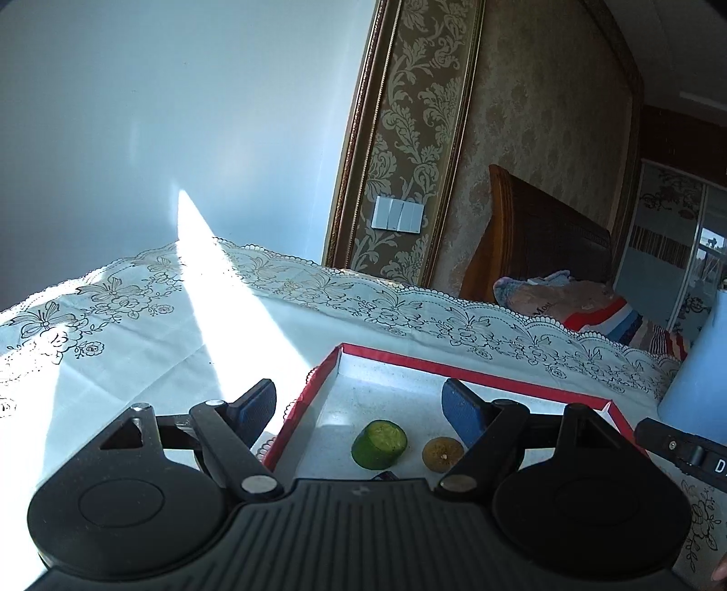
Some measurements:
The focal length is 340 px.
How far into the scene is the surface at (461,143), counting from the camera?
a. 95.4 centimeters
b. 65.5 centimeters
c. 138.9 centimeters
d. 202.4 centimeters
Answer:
a
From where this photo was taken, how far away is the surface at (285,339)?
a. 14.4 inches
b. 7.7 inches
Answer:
a
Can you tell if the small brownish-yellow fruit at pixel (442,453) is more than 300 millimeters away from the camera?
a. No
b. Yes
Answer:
a
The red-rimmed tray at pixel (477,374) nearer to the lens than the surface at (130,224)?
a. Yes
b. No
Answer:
a
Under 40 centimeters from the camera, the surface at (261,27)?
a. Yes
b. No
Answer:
b
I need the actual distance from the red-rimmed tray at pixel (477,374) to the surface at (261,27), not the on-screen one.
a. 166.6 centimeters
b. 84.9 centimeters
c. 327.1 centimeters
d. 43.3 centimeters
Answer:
b
